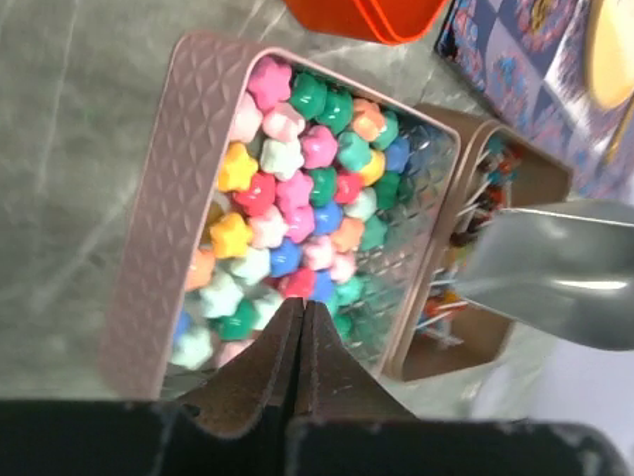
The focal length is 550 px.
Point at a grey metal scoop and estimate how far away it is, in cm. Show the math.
Position in the image: (605, 275)
Endpoints: (572, 341), (618, 203)
Apparent size = sqrt((618 - 572)^2 + (341 - 203)^2) = 145 px
Physical size ≈ 7.2 cm
Distance = focal length * physical size / apparent size = 550 * 7.2 / 145 = 27.3 cm
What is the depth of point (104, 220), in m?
0.239
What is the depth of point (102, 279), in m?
0.248
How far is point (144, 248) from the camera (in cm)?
23.8
